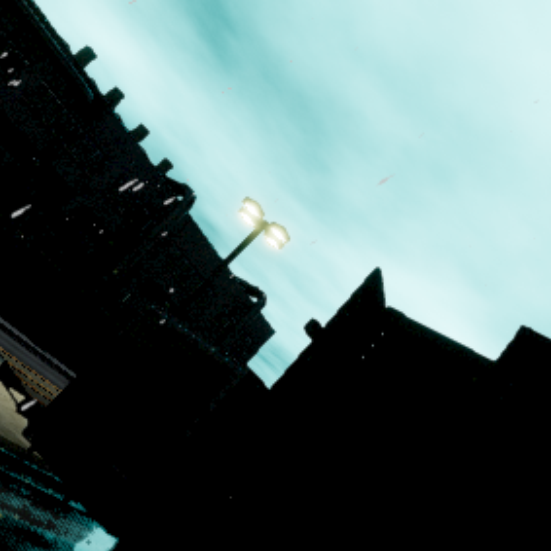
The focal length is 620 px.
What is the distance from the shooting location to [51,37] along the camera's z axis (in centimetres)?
4018

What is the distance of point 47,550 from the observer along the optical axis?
10569 millimetres

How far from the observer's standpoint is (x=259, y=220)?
23.6 m

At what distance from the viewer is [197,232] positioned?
53701 millimetres
